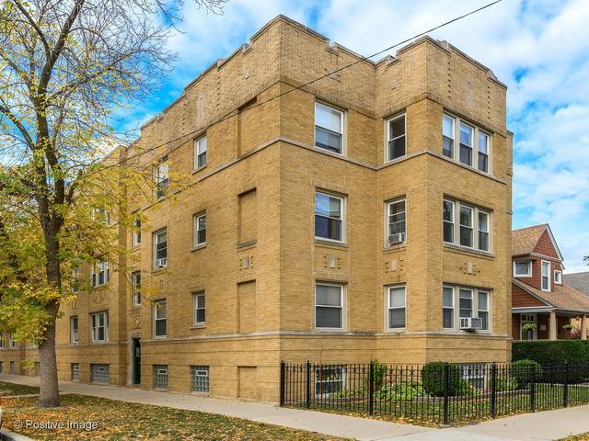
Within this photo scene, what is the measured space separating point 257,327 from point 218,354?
2.37 m

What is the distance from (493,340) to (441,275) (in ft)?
12.1

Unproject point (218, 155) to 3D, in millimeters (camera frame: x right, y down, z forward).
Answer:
(-2549, -2178, 21359)

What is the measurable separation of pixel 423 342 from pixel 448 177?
5.30m

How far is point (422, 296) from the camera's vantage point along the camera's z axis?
18.8 metres

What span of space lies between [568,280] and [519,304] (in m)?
19.7

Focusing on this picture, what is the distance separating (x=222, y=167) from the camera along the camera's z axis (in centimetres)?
2092

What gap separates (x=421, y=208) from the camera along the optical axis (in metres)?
19.2

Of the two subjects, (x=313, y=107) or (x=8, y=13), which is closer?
(x=8, y=13)

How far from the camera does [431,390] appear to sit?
17562 millimetres

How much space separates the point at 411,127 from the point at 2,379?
24.8 meters

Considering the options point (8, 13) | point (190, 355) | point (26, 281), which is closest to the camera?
point (8, 13)

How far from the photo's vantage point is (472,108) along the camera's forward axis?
2169 cm

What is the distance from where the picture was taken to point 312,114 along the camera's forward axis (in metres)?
19.2

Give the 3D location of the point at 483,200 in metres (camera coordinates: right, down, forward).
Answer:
(6.41, -0.67, 21.55)

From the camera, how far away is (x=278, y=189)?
18.1 metres

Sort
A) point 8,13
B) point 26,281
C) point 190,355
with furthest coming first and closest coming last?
point 190,355
point 26,281
point 8,13

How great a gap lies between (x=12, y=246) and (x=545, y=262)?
27.7 meters

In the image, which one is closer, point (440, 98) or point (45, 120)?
point (45, 120)

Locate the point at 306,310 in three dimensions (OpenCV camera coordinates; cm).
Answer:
(33, 258, 1830)

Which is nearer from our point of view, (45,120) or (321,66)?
(45,120)

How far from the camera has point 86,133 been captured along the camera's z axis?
644 inches

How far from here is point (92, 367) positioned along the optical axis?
29922 millimetres
